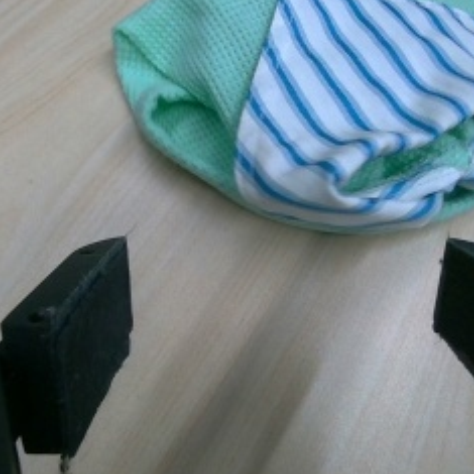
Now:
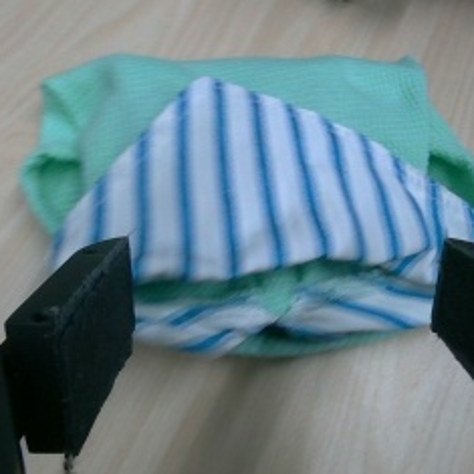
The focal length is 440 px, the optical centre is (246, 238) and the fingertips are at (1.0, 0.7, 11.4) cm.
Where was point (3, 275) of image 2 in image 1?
[112, 177]
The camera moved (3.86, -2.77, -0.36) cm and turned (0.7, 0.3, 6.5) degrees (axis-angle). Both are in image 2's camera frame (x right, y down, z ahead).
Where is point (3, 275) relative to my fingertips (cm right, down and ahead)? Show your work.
In image 1: (112, 177)
Lens distortion: small
Corrected for the turn = (112, 177) rotated by (-0.7, -0.3, -6.5) degrees = (104, 198)
Disparity in x = 104 − 3 = 101 px
Pixels from centre = 104 − 246 = -142 px
Depth = (focal length × move right − pixels from centre × move ahead) ÷ disparity = (440 × 3.86 − (-142) × (-0.36)) ÷ 101 = (1698.4 − 51.12) ÷ 101 = 1647.28 ÷ 101 = 16.3 cm
Right of the camera = (x − centre x) × depth ÷ focal length = (3 − 246) × 16.3 ÷ 440 = -9.0 cm
Down from the camera = (y − centre y) × depth ÷ focal length = (275 − 238) × 16.3 ÷ 440 = 1.4 cm
From the fingertips = (right, down, depth) − fingertips = (-9.0, 1.4, 16.3) − (1.0, 0.7, 11.4) = (-10.0, 0.7, 4.9) cm
If I closed now, would that point be between the fingertips? no
